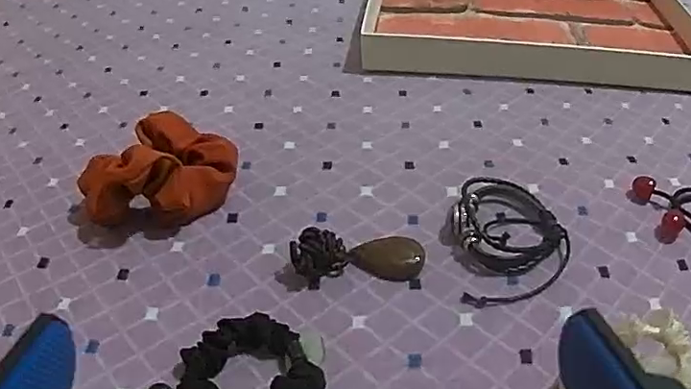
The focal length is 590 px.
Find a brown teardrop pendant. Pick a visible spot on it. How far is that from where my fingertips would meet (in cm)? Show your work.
Where the fingertips would meet: pixel (310, 294), depth ≈ 13.1 cm
Brown teardrop pendant: pixel (394, 257), depth ≈ 30.4 cm
Forward = object depth - fingertip depth = 30.4 - 13.1 = 17.3 cm
Right of the fingertips ≈ 4.4 cm
Down from the fingertips ≈ 2.7 cm
Total distance = √(forward² + right² + down²) = √(17.3² + 4.4² + 2.7²) = 18.1 cm
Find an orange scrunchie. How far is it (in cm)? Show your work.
Pixel: (186, 171)
Edge pixels: (85, 168), (236, 166)
Size in pixels = √((236 - 85)² + (168 - 166)²) = 151 px
Real size ≈ 9.0 cm
Depth = focal length · real size / size in pixels = 590 · 9.0 / 151 = 35.2 cm
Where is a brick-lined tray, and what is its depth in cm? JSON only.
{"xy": [437, 11], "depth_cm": 59.1}
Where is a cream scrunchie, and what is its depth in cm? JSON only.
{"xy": [660, 344], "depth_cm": 24.0}
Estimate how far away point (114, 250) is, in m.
0.330
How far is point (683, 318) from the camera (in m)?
0.256
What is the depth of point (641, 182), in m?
0.331
